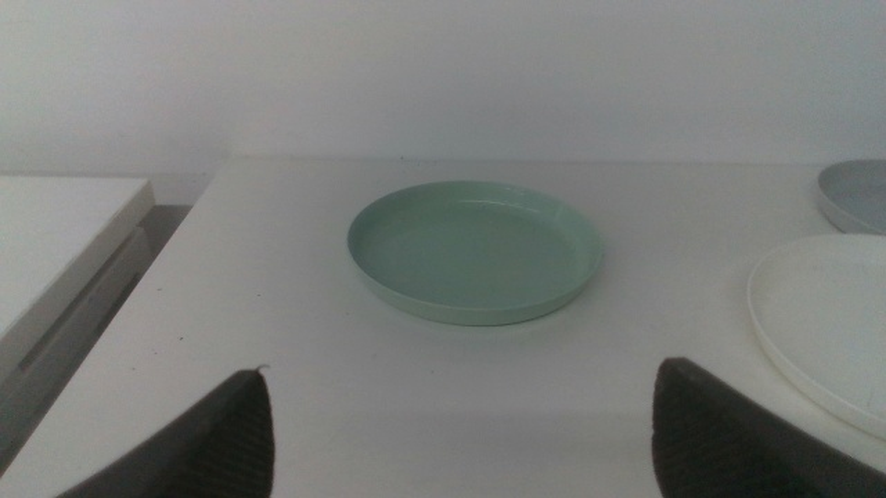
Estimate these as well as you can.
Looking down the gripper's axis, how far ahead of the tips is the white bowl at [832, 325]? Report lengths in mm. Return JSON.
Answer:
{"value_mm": 261}
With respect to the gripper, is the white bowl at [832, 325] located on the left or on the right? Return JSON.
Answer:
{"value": "right"}
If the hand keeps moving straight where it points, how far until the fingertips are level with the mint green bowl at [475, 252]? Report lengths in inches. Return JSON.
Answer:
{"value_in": 13.6}
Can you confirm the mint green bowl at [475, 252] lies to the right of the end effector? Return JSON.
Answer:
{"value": true}
